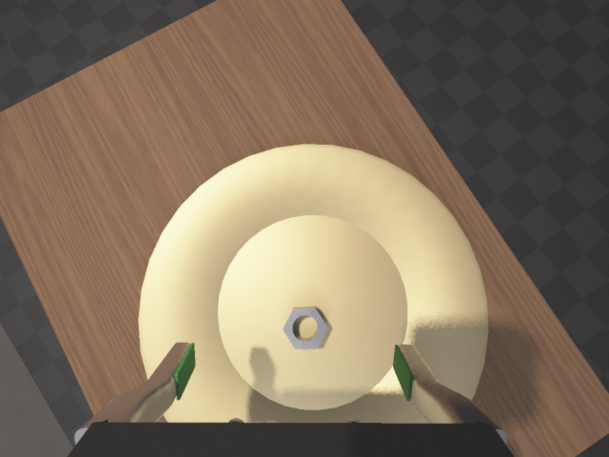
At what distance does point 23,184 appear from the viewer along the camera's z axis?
254mm

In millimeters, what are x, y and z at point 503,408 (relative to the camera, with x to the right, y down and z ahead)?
(136, 123, 231)

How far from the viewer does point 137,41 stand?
0.889 ft

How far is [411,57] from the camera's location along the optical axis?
0.27 meters

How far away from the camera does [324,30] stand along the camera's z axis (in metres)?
0.27

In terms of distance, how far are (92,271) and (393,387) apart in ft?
0.74

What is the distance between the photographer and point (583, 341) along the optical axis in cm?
23.8

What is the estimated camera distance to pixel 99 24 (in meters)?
0.27

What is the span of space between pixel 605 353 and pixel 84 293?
0.37 metres

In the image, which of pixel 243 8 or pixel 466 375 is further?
pixel 243 8

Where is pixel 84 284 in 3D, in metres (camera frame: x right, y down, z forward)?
(-0.159, 0.040, 0.243)

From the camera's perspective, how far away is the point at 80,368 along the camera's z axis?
9.24 inches

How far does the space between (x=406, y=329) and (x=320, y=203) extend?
0.352ft

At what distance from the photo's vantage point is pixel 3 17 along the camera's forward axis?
0.903 ft

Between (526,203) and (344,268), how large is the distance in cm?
14.6

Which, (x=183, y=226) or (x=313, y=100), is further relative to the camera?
(x=313, y=100)

